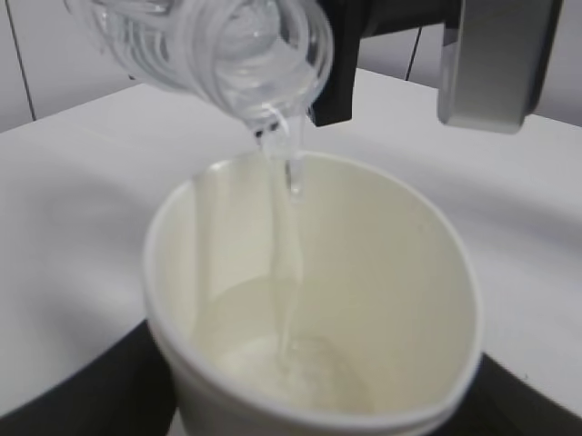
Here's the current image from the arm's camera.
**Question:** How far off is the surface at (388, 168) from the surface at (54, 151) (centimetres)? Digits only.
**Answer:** 28.4

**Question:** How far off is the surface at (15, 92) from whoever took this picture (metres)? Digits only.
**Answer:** 0.395

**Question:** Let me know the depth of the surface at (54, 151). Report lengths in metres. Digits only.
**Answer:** 0.367

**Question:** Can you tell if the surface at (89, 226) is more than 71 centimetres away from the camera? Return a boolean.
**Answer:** False

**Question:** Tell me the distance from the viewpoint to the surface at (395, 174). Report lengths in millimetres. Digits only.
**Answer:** 396

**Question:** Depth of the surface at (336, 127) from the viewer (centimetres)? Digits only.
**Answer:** 46.8

